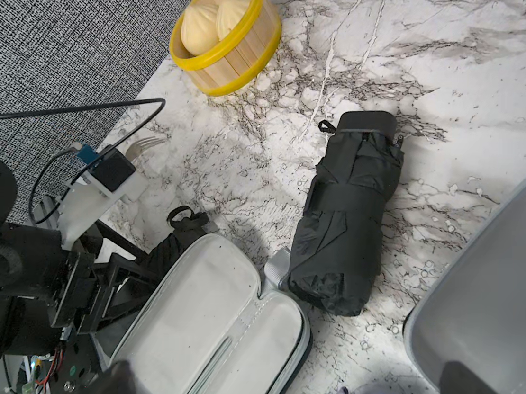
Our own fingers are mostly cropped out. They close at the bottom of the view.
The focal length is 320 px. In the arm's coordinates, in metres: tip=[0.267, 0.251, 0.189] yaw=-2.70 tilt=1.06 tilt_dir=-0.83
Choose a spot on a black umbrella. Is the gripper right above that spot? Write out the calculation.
Black umbrella: at (336, 247)
Where the gripper would land: (402, 393)
Error right in the picture: about -0.024 m
Error up in the picture: about 0.091 m
Picture right, in the arm's axes = (cos(yaw), sin(yaw)) = (cos(-2.70), sin(-2.70)) = (-0.904, -0.427)
Picture up, in the arm's axes = (-sin(yaw), cos(yaw)) = (0.427, -0.904)
Move = error right * picture right + error up * picture up = -0.024 * (-0.904, -0.427) + 0.091 * (0.427, -0.904) = (0.061, -0.072) m
New position = tip + move = (0.267, 0.251) + (0.061, -0.072) = (0.328, 0.179) m
Length of the move = sqrt(0.061^2 + (-0.072)^2) = 0.094 m
Lined up (within 0.02 m)? 0.094 >= 0.02, so no
